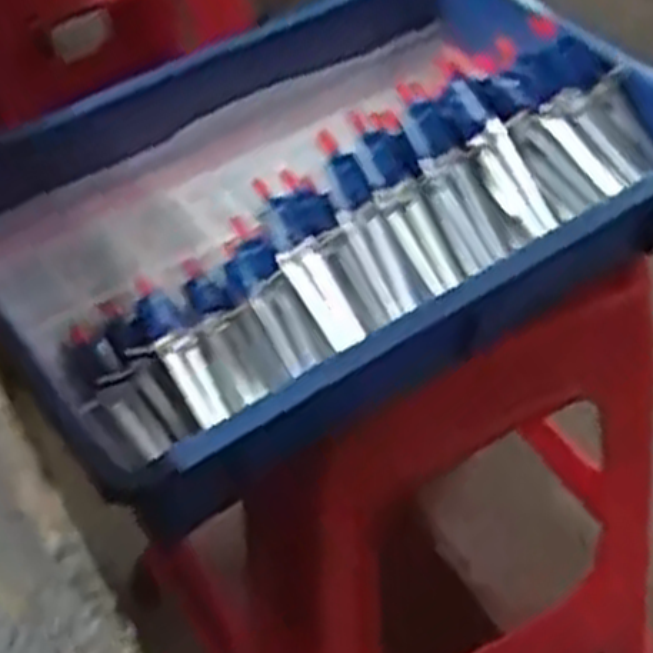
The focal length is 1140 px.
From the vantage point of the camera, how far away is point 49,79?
1151 mm

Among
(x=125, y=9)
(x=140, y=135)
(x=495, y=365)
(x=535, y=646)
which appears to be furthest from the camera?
(x=125, y=9)

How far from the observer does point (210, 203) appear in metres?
0.78

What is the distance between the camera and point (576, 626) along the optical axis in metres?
0.87

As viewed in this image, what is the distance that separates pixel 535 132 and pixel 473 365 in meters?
0.16

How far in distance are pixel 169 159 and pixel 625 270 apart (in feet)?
1.00

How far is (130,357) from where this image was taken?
63.8 centimetres

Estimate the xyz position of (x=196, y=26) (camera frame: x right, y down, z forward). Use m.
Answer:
(-0.144, -0.334, 1.287)

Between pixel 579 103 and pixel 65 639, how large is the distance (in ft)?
1.60

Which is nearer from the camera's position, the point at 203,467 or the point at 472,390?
the point at 203,467

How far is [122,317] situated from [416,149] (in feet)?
0.67

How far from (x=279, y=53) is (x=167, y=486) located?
0.36m

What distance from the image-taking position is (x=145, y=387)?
63.2cm

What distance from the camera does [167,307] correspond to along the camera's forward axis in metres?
0.66

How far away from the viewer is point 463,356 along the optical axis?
62.3 centimetres

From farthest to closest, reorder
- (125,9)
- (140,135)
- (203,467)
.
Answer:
(125,9) > (140,135) > (203,467)

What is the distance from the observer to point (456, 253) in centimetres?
68.0

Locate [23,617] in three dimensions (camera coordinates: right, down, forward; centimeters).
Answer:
(-10.0, 9.6, 37.6)

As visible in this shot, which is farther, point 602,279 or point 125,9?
point 125,9

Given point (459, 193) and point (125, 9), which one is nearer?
point (459, 193)

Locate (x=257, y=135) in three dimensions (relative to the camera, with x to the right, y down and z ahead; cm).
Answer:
(-4.6, -13.0, 78.0)

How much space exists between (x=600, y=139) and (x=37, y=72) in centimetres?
62.9

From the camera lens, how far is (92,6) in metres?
1.08
